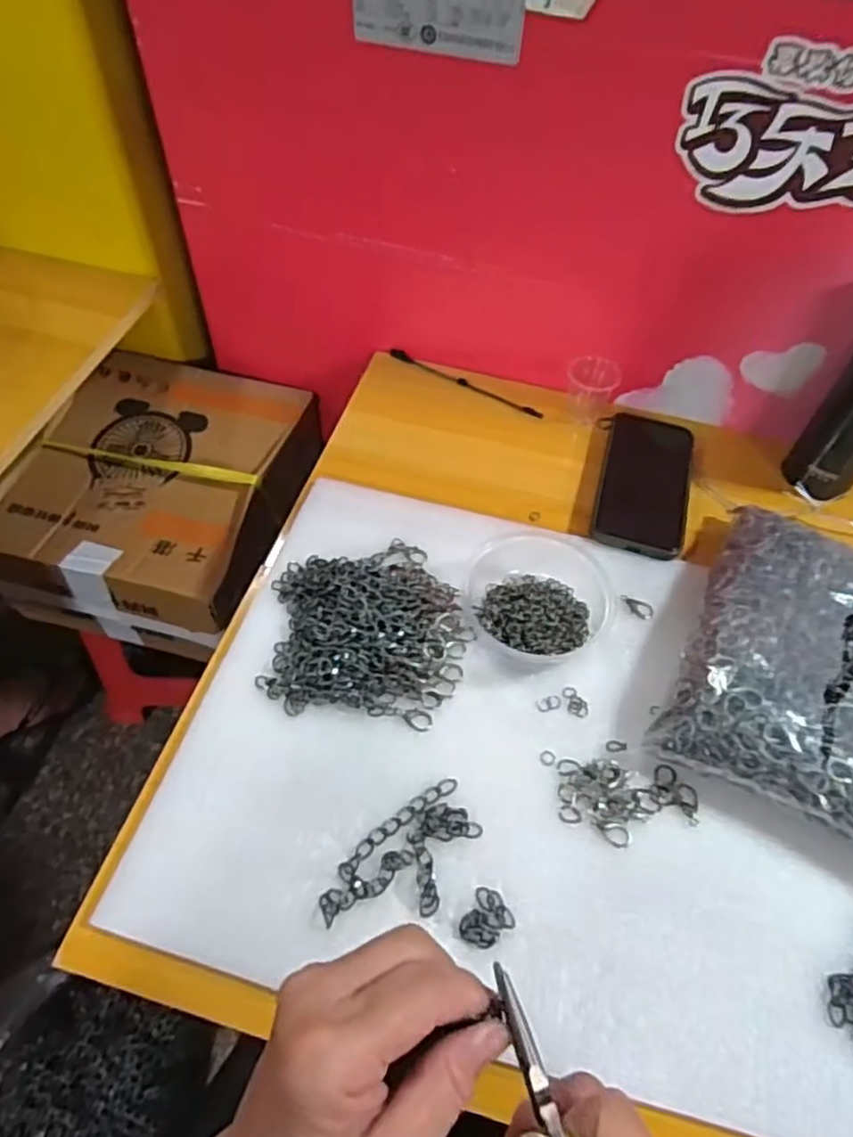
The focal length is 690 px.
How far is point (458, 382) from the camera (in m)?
0.734
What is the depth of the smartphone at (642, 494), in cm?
64.8
